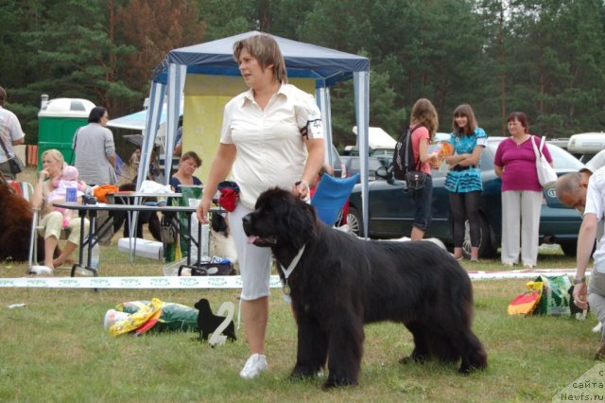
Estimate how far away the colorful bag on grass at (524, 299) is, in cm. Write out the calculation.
Edges: (542, 281), (512, 315)
Actual size ≈ 35.7 cm
Apparent size = sqrt((542 - 512)^2 + (315 - 281)^2) = 45 px
Focal length ≈ 830 px
Depth = focal length * actual size / apparent size = 830 * 35.7 / 45 = 658.5 cm
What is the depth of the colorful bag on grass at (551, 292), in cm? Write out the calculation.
Edges: (553, 276), (553, 315)
Actual size ≈ 30.9 cm
Apparent size = 315 - 276 = 39 px
Depth = focal length * actual size / apparent size = 830 * 30.9 / 39 = 657.6 cm
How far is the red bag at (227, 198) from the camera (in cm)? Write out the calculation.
Edges: (228, 180), (228, 212)
Actual size ≈ 17.2 cm
Apparent size = 212 - 180 = 32 px
Depth = focal length * actual size / apparent size = 830 * 17.2 / 32 = 446.1 cm
